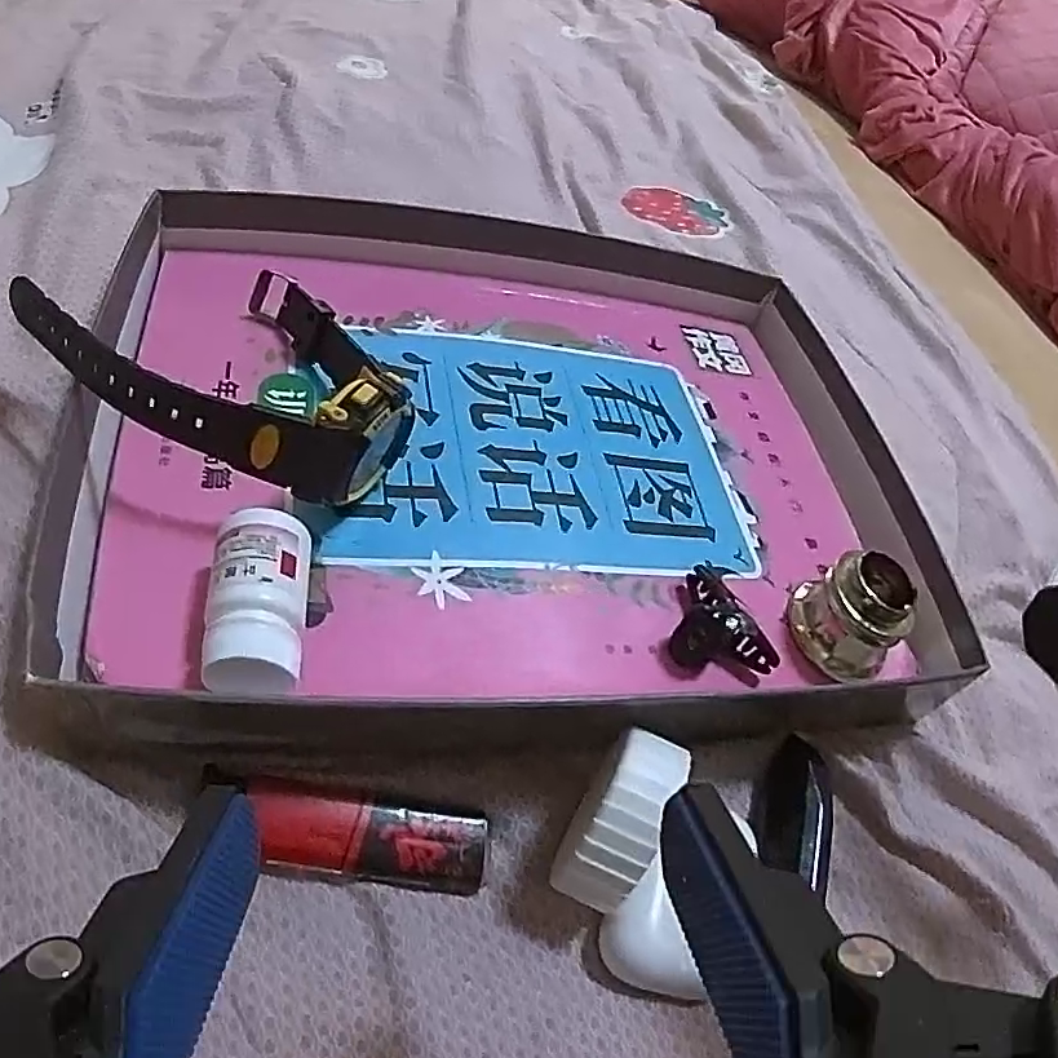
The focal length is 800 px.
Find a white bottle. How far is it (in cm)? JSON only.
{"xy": [255, 614], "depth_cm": 19.3}
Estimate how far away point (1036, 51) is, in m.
0.610
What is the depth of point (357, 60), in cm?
45.5
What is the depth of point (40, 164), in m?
0.323
